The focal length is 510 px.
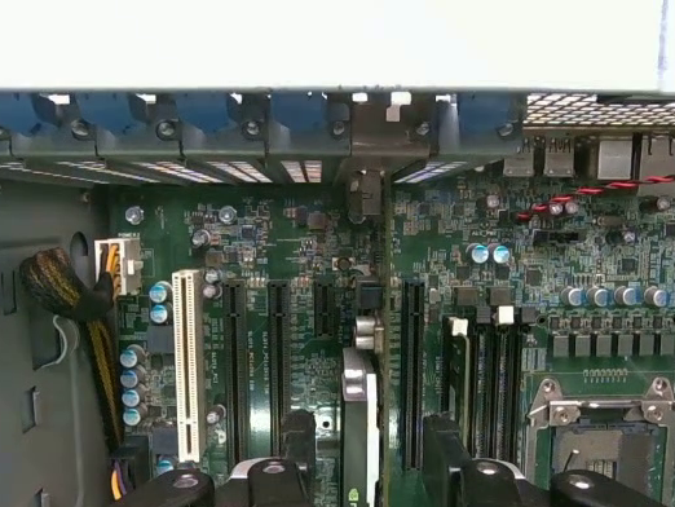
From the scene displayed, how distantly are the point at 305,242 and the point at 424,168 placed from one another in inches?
3.51

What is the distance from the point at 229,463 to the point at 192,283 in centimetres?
8.9

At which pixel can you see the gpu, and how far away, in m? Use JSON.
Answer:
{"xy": [361, 454], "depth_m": 0.169}

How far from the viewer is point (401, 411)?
0.778ft

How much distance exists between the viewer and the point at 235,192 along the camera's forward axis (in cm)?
23.2

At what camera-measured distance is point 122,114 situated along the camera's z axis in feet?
0.366

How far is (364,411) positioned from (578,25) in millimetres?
127

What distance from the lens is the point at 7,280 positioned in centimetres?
16.5

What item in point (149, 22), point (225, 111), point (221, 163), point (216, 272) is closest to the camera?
point (149, 22)

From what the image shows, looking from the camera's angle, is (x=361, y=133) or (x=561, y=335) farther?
(x=561, y=335)

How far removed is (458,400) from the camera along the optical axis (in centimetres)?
21.7

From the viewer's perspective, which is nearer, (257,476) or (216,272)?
(257,476)

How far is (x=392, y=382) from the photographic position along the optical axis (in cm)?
23.7

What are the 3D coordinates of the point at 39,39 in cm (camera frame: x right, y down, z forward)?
(-4.7, -3.4, 8.1)

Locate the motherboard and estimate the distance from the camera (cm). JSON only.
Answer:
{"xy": [548, 252], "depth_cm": 23.8}

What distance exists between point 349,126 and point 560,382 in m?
0.183

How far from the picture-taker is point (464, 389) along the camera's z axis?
0.207 meters

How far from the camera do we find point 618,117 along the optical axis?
0.587 ft

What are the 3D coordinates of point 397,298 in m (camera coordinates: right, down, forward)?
(0.028, 0.021, 0.236)
